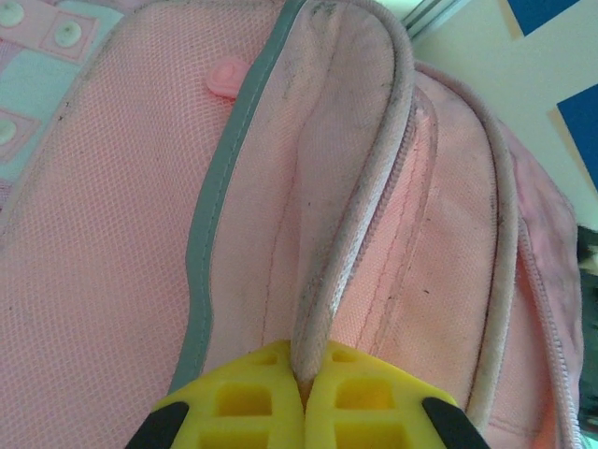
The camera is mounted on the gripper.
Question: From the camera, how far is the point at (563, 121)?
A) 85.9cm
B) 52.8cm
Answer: B

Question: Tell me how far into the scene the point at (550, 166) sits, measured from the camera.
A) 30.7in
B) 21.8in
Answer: B

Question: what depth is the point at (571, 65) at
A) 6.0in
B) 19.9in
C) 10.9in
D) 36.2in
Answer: B

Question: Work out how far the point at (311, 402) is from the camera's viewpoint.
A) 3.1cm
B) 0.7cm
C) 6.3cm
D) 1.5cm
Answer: C

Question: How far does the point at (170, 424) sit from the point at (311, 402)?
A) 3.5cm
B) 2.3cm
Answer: B

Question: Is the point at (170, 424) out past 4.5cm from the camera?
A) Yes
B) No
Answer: A

